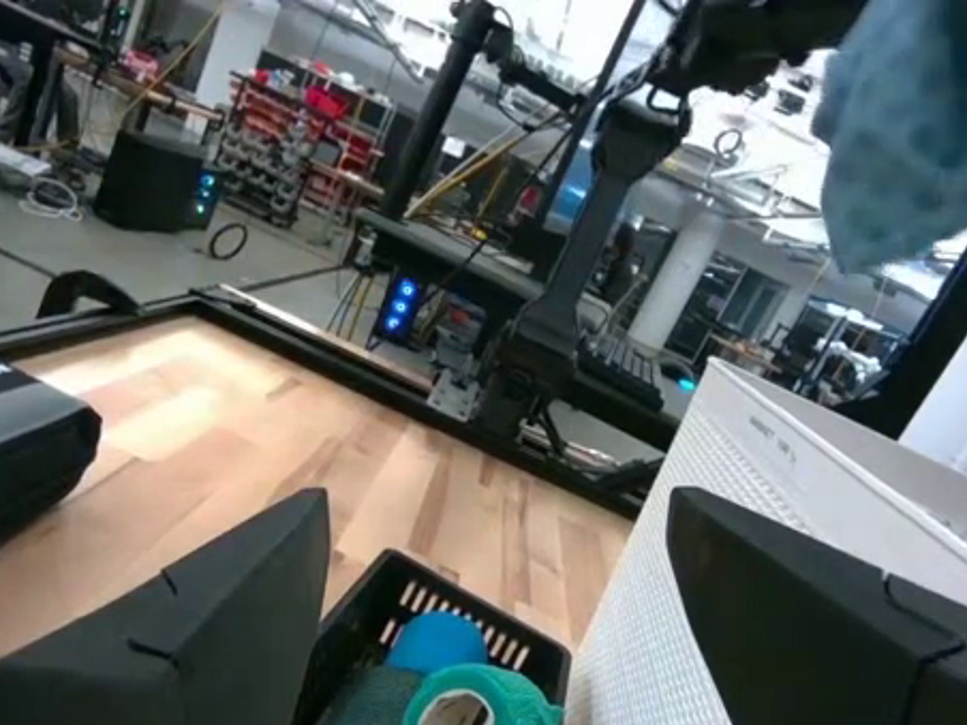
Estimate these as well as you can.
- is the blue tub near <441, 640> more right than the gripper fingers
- No.
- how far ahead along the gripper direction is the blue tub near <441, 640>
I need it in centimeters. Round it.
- The forward offset of the blue tub near <441, 640> from the gripper's fingertips along the approach axis is 18cm.
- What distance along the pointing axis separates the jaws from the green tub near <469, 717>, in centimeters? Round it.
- The approach-axis offset between the TCP and the green tub near <469, 717> is 11cm.
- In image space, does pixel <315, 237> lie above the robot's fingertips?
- Yes.
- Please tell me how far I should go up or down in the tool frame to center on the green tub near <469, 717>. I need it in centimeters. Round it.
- The gripper's vertical error to the green tub near <469, 717>, expressed in its own frame, is 15cm down.
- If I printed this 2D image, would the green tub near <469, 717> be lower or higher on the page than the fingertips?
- The green tub near <469, 717> is lower in the 2D image.
